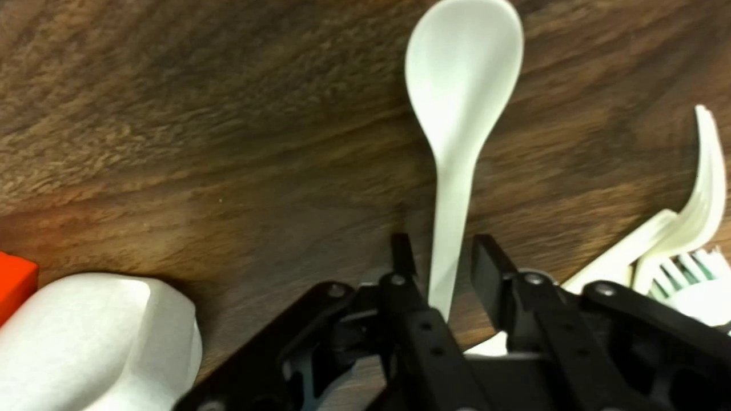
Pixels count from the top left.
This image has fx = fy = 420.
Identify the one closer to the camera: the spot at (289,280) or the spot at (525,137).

the spot at (525,137)

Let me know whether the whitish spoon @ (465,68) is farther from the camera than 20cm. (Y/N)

N

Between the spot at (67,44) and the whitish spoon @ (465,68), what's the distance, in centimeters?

~12.8cm

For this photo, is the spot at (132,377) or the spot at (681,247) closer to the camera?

the spot at (132,377)

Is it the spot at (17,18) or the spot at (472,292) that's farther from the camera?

the spot at (472,292)

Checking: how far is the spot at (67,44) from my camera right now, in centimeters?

~13.4cm

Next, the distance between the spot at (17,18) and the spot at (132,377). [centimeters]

~11.6cm

